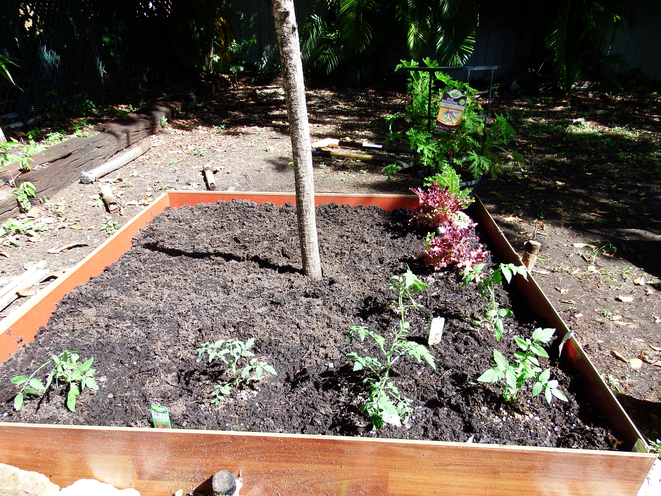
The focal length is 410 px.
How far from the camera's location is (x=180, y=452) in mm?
1655

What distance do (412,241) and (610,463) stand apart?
1.97m

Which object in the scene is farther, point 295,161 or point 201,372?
point 295,161

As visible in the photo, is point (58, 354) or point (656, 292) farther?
point (656, 292)

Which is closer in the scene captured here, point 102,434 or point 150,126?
point 102,434

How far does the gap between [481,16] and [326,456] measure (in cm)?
989

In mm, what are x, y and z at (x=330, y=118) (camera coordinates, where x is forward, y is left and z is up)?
(7688, -1, 2426)

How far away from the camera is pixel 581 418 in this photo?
6.00ft

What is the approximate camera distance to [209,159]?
18.8ft

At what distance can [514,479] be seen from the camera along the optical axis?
5.19 ft

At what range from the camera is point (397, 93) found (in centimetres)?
928

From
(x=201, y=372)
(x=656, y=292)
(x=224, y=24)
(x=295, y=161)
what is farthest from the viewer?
(x=224, y=24)

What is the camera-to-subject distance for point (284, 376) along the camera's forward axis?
6.79 ft

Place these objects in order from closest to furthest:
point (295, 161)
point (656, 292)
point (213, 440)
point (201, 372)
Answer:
point (213, 440) < point (201, 372) < point (295, 161) < point (656, 292)

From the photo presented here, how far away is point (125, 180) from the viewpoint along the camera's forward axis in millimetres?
5016

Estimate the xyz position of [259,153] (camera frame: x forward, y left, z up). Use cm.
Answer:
(595, 103, 137)

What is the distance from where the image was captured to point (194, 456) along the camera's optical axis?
1659 mm

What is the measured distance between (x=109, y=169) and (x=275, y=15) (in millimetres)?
3894

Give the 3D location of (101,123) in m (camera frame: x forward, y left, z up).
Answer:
(6.56, 3.67, 2.00)

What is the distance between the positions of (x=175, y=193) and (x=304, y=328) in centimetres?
223

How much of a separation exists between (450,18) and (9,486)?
31.0ft

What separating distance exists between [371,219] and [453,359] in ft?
5.39

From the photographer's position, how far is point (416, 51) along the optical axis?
8359 millimetres
